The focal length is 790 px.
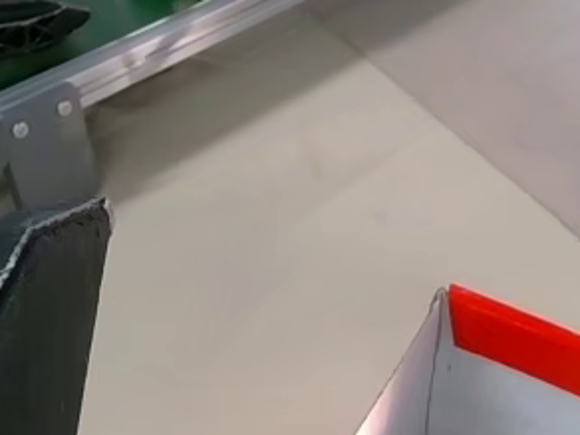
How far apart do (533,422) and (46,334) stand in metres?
0.21

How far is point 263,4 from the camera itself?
1.291 ft

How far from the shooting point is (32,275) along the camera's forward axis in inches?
2.89

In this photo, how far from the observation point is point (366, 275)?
1.177 feet

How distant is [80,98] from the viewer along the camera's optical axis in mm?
344

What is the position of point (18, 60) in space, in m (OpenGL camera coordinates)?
(-0.119, 0.069, -0.345)

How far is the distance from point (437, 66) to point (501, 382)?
0.917 feet

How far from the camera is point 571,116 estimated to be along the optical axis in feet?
1.45

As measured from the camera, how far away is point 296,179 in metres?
0.41

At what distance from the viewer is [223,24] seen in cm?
38.2

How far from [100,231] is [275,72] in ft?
1.29

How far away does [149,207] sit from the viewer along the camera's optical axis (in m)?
0.40

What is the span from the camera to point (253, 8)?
39.0 centimetres

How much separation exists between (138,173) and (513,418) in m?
0.24

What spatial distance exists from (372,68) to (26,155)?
23.0cm

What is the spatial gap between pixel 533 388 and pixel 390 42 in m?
0.31

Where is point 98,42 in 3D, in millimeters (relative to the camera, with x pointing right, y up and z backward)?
(-86, 79, -354)

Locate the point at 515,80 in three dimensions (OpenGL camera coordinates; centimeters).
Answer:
(13.6, 8.3, -47.0)
